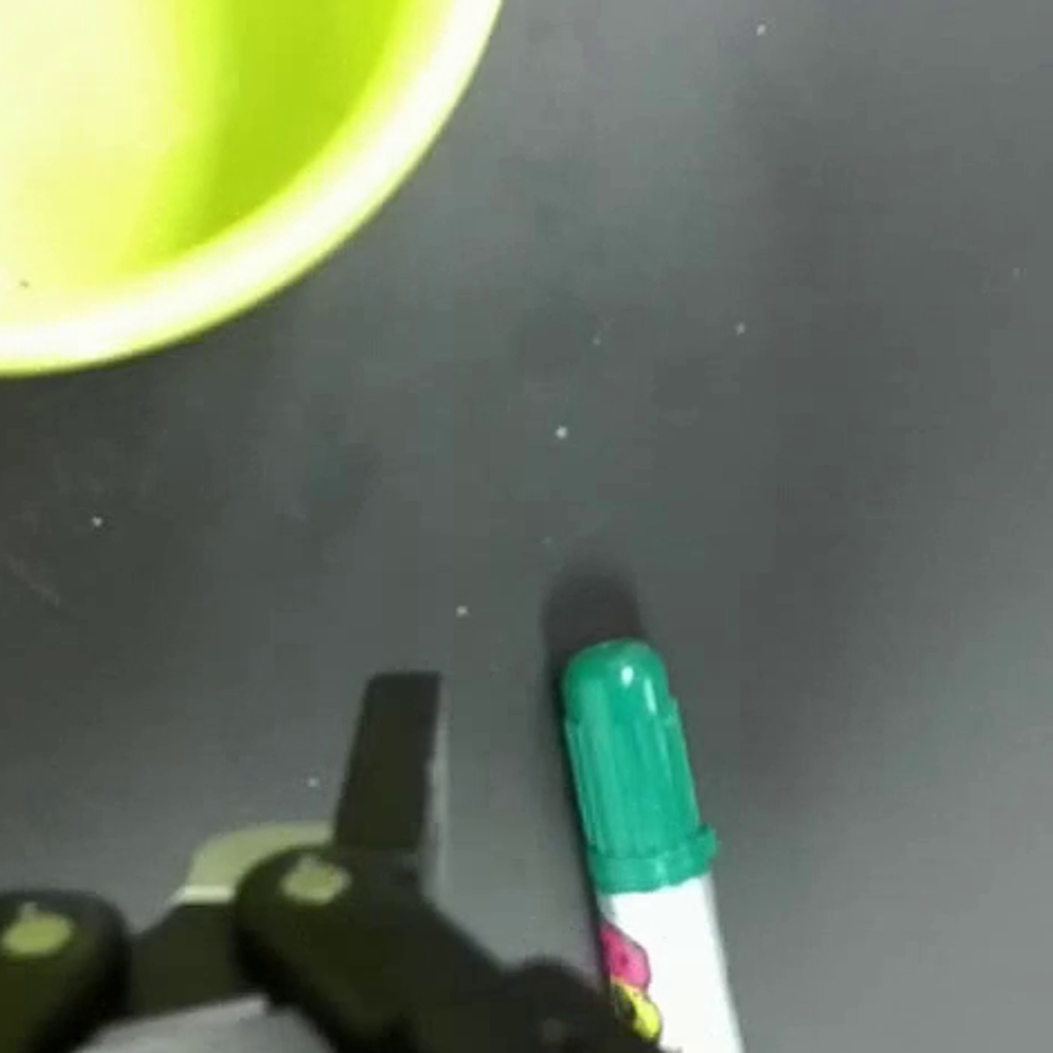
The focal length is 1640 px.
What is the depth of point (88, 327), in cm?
12.9
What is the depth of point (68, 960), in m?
0.107
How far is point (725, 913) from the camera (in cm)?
25.0
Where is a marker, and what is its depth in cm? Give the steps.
Pixel: (649, 841)
Edges: (592, 888), (709, 868)
Size in the image = sqrt((709 - 592)^2 + (888 - 868)^2) = 119 px
Real size ≈ 1.7 cm
Depth = focal length * real size / size in the image = 1640 * 1.7 / 119 = 23.4 cm
